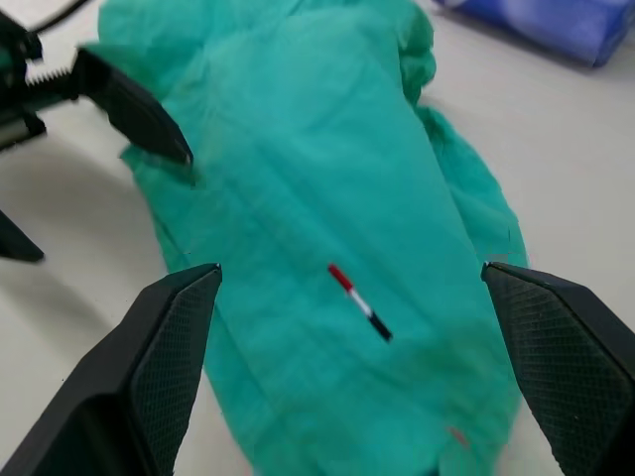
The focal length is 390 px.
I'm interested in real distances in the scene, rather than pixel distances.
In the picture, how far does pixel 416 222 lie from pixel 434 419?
0.075 metres

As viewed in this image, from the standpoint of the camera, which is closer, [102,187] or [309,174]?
[309,174]

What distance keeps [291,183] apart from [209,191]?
44 mm

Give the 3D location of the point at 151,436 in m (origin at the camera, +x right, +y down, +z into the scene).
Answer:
(-0.026, 0.032, 0.062)

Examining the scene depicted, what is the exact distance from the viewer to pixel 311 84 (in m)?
0.194

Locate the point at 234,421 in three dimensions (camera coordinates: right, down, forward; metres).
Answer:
(-0.030, 0.071, 0.151)

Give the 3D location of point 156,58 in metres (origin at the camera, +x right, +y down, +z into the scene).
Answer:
(-0.095, -0.110, 0.236)

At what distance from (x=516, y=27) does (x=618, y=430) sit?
547 millimetres

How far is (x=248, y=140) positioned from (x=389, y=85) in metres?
0.075

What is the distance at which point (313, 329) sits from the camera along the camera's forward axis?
0.154m

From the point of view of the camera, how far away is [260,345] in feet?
0.513

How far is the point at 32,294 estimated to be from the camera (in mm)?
184

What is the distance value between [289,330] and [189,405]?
0.080 metres

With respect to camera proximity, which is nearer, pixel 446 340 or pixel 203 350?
pixel 203 350

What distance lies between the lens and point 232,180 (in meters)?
0.186

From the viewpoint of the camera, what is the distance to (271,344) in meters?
0.155

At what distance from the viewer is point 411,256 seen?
0.516 ft

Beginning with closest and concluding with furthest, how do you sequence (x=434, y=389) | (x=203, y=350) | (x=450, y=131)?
(x=203, y=350) → (x=434, y=389) → (x=450, y=131)

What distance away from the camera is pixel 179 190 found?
20.2cm

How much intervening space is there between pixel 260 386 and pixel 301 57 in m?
0.163

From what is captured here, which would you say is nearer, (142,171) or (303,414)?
(303,414)

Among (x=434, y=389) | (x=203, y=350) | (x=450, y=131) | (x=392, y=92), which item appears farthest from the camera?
(x=450, y=131)

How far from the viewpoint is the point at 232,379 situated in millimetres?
158
